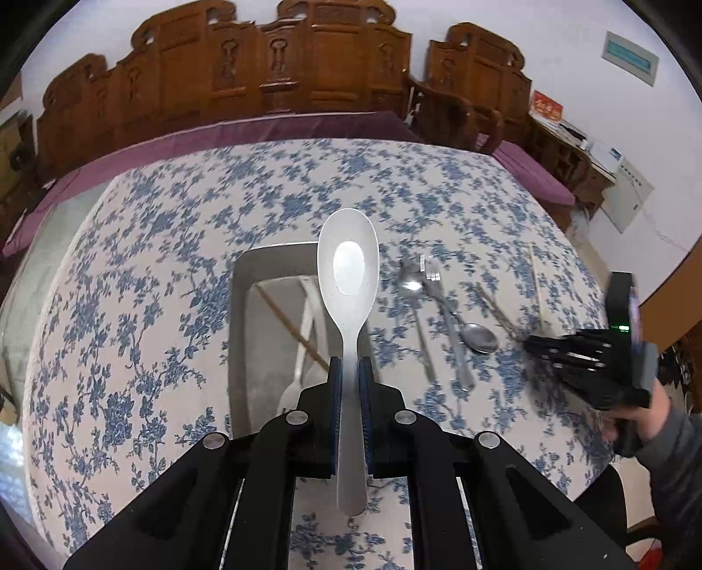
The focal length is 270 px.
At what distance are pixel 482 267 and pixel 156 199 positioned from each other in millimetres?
586

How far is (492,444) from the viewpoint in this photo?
0.063 meters

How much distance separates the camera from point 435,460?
60 millimetres

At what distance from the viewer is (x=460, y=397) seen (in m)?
0.257

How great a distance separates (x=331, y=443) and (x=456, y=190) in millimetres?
542

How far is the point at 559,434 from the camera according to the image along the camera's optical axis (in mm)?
231

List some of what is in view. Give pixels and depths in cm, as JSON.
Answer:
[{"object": "grey tray", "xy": [239, 307], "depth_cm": 26.2}, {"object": "large white spoon", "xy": [349, 272], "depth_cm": 14.8}, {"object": "brown chopstick", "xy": [281, 316], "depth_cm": 28.7}]

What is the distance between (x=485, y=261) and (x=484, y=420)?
0.792 ft

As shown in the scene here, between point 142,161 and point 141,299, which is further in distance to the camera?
point 142,161

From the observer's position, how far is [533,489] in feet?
0.144

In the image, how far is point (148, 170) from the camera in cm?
44.4

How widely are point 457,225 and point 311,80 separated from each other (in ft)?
3.316

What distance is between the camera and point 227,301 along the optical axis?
11.41 inches

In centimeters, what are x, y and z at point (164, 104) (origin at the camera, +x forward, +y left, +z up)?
(75.1, 83.8, 87.6)

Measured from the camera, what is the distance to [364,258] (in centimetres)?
15.2

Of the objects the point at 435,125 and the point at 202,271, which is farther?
the point at 435,125

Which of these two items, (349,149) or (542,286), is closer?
(542,286)

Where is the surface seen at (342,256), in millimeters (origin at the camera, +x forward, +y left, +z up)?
(152, 5, 24)
